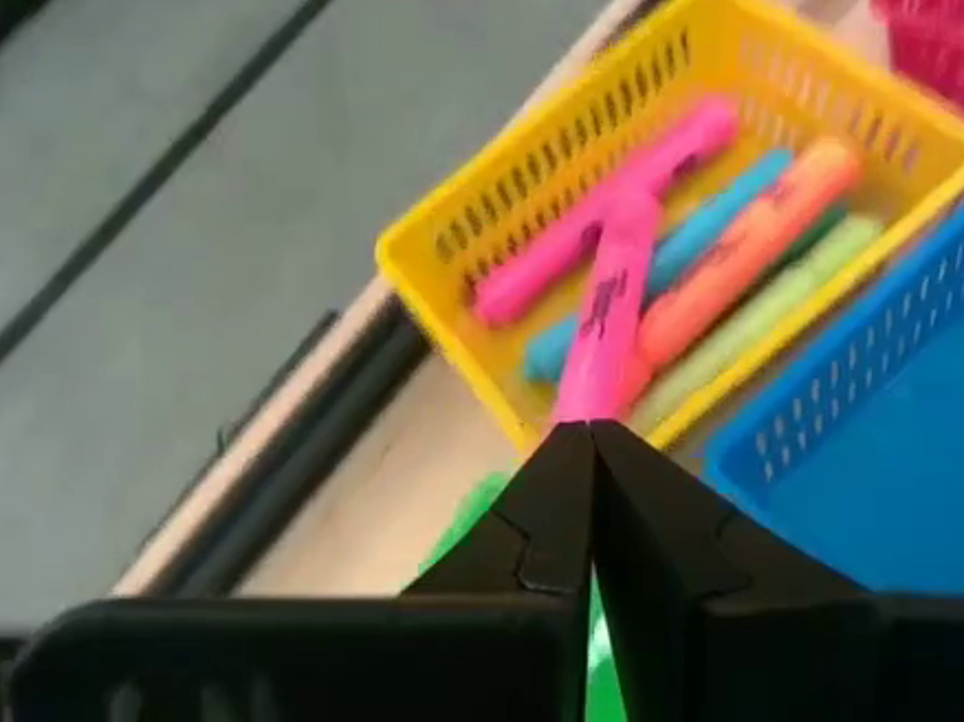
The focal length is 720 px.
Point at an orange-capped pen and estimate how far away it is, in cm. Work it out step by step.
Location: (824, 170)
Edges: (644, 351), (848, 147)
Apparent size = sqrt((848 - 644)^2 + (351 - 147)^2) = 288 px
Actual size ≈ 9.2 cm
Depth = focal length * actual size / apparent size = 720 * 9.2 / 288 = 23.0 cm
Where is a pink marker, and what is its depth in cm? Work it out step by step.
Location: (696, 137)
Edges: (476, 316), (731, 106)
Apparent size = sqrt((731 - 476)^2 + (316 - 106)^2) = 330 px
Actual size ≈ 11.8 cm
Depth = focal length * actual size / apparent size = 720 * 11.8 / 330 = 25.7 cm
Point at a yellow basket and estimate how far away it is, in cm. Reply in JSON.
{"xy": [723, 42], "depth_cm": 24.9}
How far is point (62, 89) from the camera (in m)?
1.889
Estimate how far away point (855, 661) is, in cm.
3.7
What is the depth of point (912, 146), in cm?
20.8
